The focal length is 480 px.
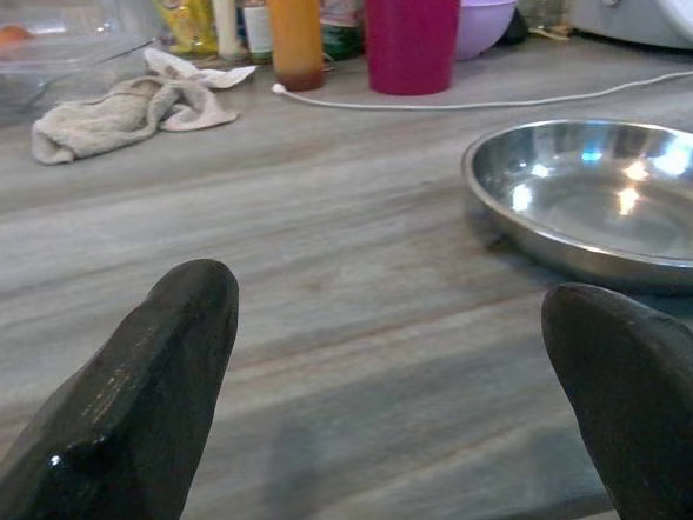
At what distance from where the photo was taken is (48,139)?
0.344 metres

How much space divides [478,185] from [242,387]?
13.6 centimetres

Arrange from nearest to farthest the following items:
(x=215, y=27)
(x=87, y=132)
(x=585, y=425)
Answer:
(x=585, y=425), (x=87, y=132), (x=215, y=27)

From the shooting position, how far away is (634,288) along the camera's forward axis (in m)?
0.186

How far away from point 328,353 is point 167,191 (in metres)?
0.179

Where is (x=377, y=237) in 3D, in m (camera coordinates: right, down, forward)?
(0.016, -0.012, 0.241)

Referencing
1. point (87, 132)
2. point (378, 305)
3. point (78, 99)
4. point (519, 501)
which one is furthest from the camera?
point (78, 99)

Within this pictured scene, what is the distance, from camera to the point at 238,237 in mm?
248

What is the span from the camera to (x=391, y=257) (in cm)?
22.6

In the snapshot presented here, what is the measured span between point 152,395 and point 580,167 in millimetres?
274

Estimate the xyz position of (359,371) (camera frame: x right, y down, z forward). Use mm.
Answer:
(5, 39, 168)

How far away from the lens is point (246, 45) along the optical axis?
0.585 metres

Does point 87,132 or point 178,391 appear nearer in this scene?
point 178,391

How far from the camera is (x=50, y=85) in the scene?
403 millimetres

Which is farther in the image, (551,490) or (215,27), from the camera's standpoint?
(215,27)

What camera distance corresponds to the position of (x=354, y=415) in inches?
6.02

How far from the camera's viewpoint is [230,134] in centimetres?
38.2

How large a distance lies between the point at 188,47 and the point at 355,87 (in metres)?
0.254

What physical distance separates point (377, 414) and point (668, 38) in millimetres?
579

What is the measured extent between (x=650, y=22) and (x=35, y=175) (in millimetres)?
620

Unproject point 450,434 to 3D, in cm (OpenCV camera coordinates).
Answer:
(3.2, 5.4, 14.5)

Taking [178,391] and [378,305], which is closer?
[178,391]

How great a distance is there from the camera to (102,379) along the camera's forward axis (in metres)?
0.062
